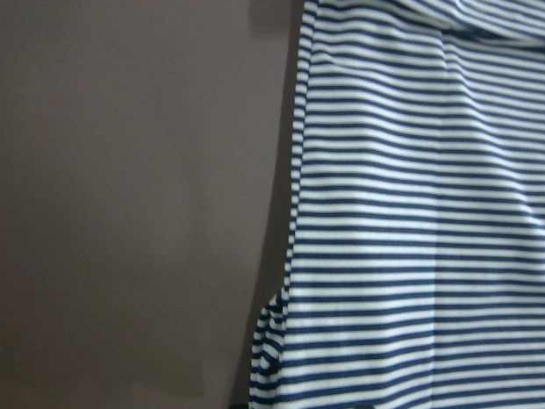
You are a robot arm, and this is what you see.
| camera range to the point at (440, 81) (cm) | 22.2 |
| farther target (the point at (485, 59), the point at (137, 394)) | point at (485, 59) |
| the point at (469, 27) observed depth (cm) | 23.0 |
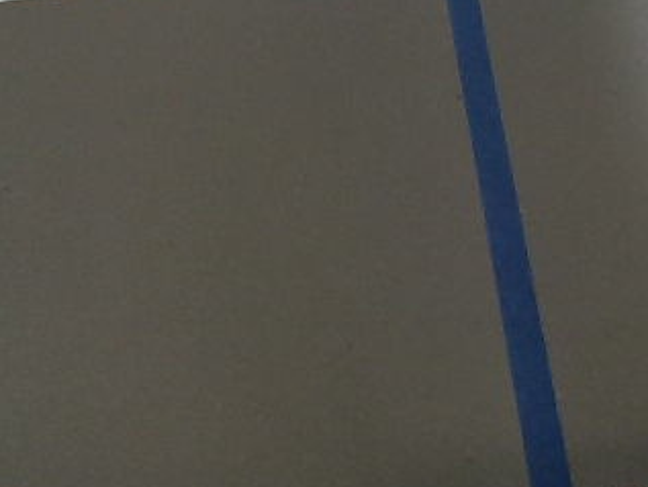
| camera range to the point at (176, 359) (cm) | 26.1 |
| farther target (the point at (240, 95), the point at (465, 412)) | point at (240, 95) |
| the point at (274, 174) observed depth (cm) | 28.4 |
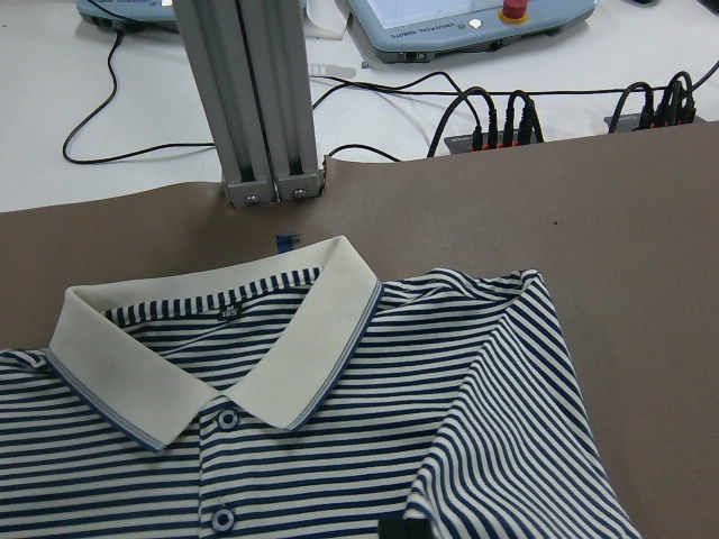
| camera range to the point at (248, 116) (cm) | 30.2 |
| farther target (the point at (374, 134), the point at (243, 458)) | point at (374, 134) |
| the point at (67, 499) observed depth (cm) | 25.5 |
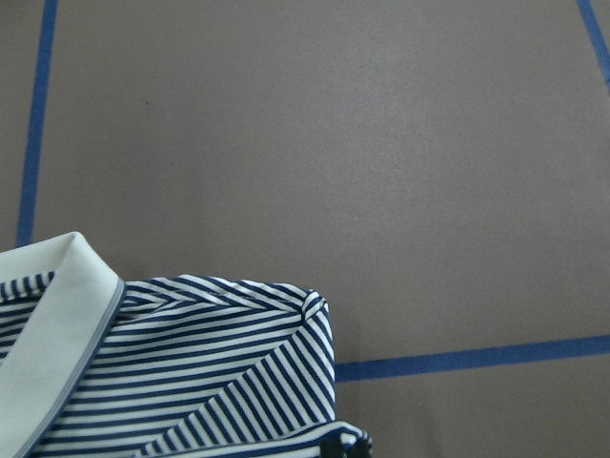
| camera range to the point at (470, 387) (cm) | 24.4 |
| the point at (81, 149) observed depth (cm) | 29.1 |
